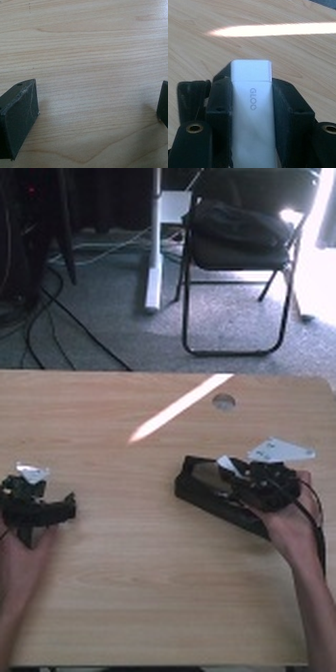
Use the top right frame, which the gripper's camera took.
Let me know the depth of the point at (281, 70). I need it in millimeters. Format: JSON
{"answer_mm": 285}
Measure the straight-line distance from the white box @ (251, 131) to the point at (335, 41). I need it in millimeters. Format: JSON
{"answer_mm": 287}
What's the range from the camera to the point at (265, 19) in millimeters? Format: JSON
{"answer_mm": 359}
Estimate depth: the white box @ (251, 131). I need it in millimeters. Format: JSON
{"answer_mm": 93}
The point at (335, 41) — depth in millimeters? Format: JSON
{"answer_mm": 335}
